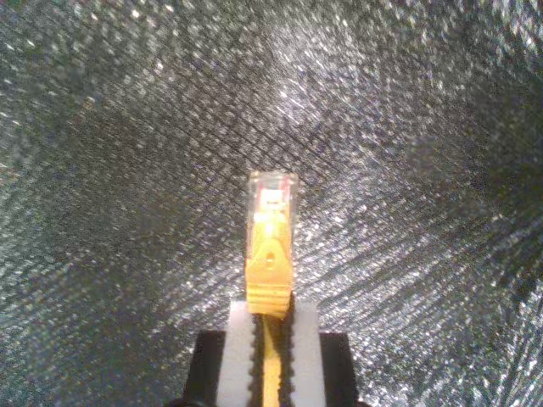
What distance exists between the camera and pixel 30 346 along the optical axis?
33.2 cm

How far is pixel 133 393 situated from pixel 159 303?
6.2cm

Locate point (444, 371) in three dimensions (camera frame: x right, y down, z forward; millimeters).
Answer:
(108, 110, 337)

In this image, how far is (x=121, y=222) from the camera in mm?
323

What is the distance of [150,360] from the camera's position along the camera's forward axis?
33.4 centimetres

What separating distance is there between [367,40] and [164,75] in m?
0.123

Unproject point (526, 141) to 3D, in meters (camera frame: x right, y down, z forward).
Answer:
(0.154, -0.038, 0.323)

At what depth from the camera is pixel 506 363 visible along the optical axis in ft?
1.102

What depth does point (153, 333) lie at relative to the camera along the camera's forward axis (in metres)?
0.332

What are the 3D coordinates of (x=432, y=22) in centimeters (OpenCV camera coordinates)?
(9.2, -10.6, 30.9)

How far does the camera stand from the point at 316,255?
0.329 metres

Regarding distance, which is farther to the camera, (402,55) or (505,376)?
(505,376)

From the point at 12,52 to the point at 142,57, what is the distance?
0.075m

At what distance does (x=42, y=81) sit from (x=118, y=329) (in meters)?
0.158

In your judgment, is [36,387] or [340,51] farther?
[36,387]

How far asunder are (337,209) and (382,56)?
97mm

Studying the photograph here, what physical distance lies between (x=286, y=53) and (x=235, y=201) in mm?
95

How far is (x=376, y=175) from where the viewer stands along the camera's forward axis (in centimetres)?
32.3

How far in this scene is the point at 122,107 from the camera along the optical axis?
0.311 metres

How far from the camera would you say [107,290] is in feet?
1.077
